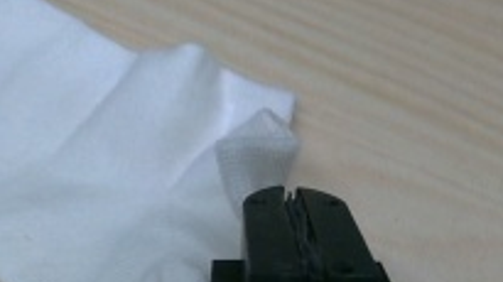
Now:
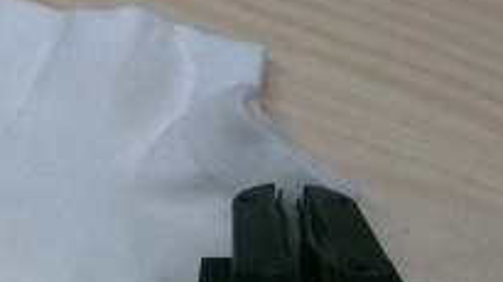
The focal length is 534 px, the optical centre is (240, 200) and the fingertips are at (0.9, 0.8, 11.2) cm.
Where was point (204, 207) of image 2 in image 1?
[227, 209]
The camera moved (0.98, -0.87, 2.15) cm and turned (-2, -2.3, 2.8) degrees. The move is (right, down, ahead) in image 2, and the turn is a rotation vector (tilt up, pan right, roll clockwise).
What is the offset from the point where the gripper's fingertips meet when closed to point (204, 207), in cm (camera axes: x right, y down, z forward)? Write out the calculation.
In image 1: (227, 209)
Lens distortion: small
With the camera's turn undone = (227, 209) rotated by (2, 2.3, -2.8) degrees = (248, 190)
Shift in x = 248 - 204 = 44 px
Pixels from centre = 248 - 240 = 8 px
Depth = (focal length * move right - pixels from centre * move ahead) / shift = (534 * 0.98 - 8 * 2.15) / 44 = (523.32 - 17.2) / 44 = 506.12 / 44 = 11.5 cm
Right of the camera = (x - centre x) * depth / focal length = (204 - 240) * 11.5 / 534 = -0.8 cm
Down from the camera = (y - centre y) * depth / focal length = (207 - 200) * 11.5 / 534 = 0.2 cm
Offset = (right, down, depth) - fingertips = (-0.8, 0.2, 11.5) - (0.9, 0.8, 11.2) = (-1.7, -0.6, 0.3) cm
Between the fingers? yes
